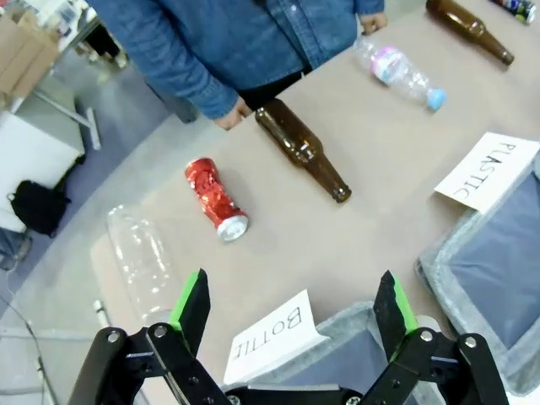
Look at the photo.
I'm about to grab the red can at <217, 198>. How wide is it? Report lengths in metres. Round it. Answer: 0.04 m
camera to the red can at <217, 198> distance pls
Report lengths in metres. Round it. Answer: 0.44 m
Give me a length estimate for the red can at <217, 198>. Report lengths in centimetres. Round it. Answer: 14 cm
